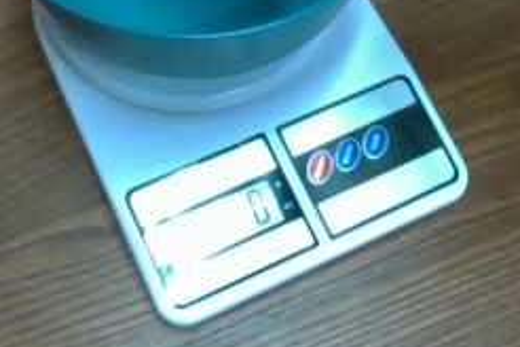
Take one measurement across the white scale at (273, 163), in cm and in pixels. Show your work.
Actual span ≈ 14.9 cm
Edges: (98, 171), (391, 40)
Apparent span = √((391 - 98)² + (171 - 40)²) = 321 px
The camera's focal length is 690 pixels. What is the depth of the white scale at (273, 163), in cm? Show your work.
Distance from the camera = focal length · actual span / apparent span = 690 · 14.9 / 321 = 32.0 cm
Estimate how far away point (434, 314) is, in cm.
30.2
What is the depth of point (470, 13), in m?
0.359
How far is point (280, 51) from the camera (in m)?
0.270
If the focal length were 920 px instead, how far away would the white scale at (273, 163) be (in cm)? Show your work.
Distance from the camera = focal length · actual span / apparent span = 920 · 14.9 / 321 = 42.7 cm
